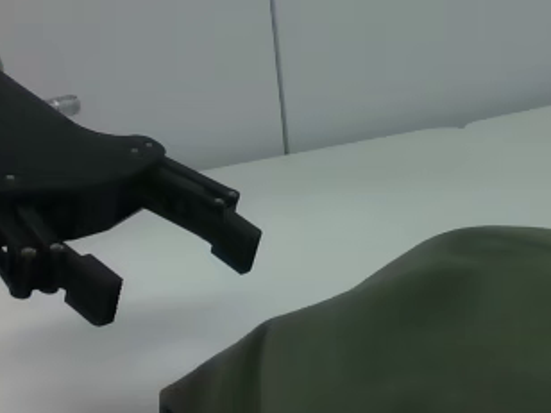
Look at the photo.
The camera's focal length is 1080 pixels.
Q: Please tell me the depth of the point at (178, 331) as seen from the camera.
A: 0.573 m.
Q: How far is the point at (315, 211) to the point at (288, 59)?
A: 0.225 m.
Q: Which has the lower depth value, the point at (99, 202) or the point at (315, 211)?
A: The point at (99, 202).
